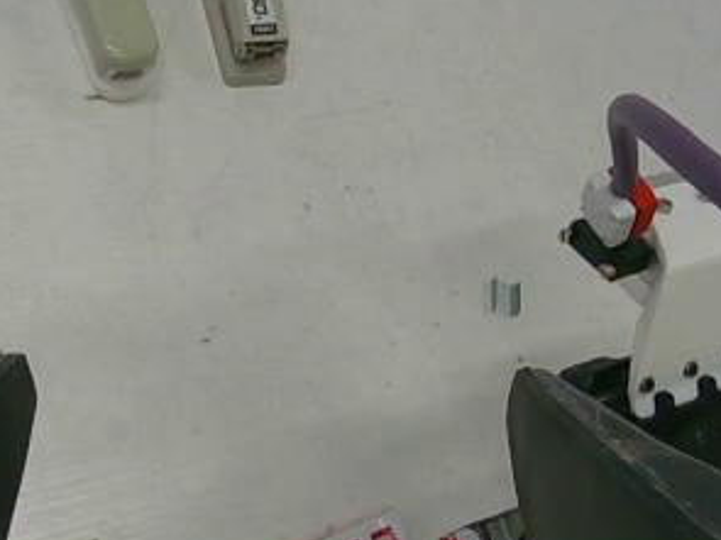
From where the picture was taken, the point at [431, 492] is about 418 millimeters away.
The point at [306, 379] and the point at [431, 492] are 72 millimeters apart.
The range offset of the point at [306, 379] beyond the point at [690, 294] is 113 millimeters.
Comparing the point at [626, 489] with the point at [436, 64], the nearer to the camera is the point at [626, 489].
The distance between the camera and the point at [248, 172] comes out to 458 millimeters.
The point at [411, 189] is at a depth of 481 millimeters.
